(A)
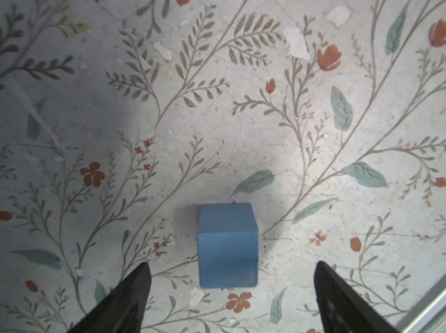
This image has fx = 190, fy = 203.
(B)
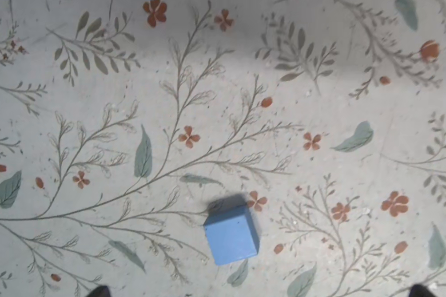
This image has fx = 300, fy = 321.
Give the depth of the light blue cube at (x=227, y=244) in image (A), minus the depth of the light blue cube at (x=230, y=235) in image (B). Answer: -107 mm
